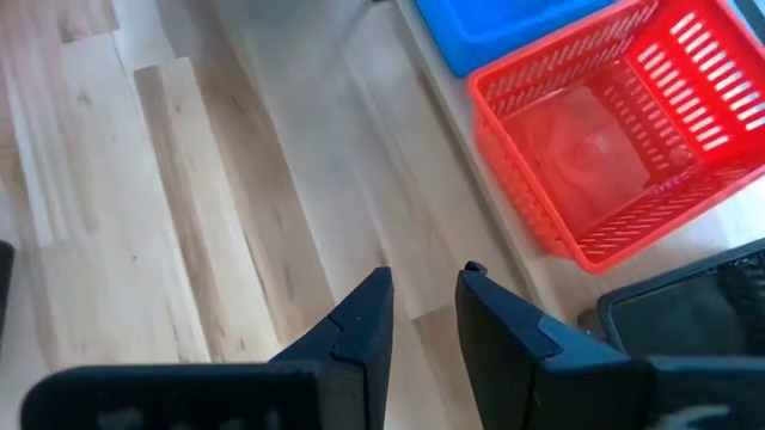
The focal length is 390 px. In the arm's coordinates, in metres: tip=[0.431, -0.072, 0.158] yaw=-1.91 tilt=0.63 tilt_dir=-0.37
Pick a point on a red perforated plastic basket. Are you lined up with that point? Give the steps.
Red perforated plastic basket: at (622, 133)
Going straight down, the gripper lands at: (399, 306)
Gap right in the image ≈ 0.148 m
Gap up in the image ≈ 0.113 m
Image right, in the arm's axes = (cos(yaw), sin(yaw)) = (cos(-1.91), sin(-1.91)) = (-0.333, -0.943)
Image up, in the arm's axes = (-sin(yaw), cos(yaw)) = (0.943, -0.333)
Move = gap right × image right + gap up × image up = 0.148 × (-0.333, -0.943) + 0.113 × (0.943, -0.333) = (0.057, -0.177) m
New position = tip + move = (0.431, -0.072) + (0.057, -0.177) = (0.488, -0.249) m
Length of the move = √(0.057² + (-0.177)²) = 0.186 m
Lined up (within 0.02 m)? 0.186 ≥ 0.02, so no
